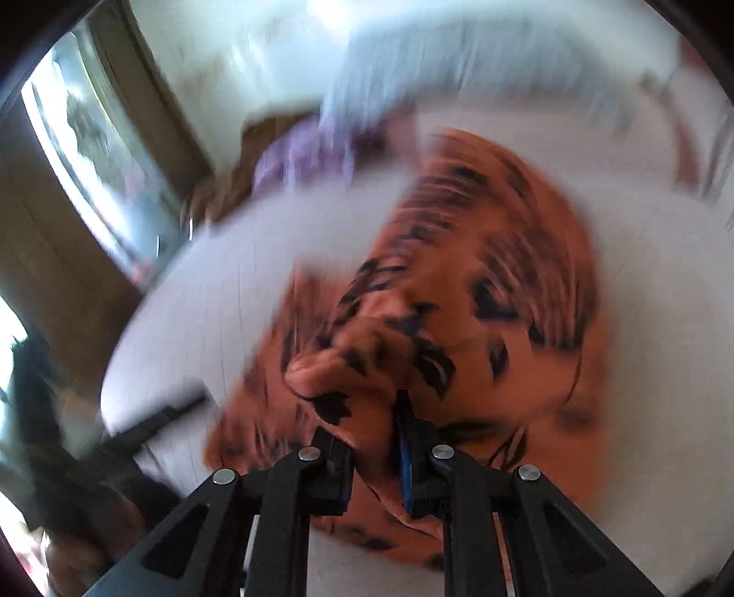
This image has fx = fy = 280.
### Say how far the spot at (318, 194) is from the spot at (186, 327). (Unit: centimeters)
I'd say 40.7 centimeters.

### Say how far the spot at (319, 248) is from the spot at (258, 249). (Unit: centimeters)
I'd say 16.4 centimeters.

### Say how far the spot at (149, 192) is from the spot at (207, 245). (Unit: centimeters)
I'd say 51.9 centimeters.

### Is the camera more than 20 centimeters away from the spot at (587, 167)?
yep

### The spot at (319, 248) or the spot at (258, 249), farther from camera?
The spot at (258, 249), it's more distant.

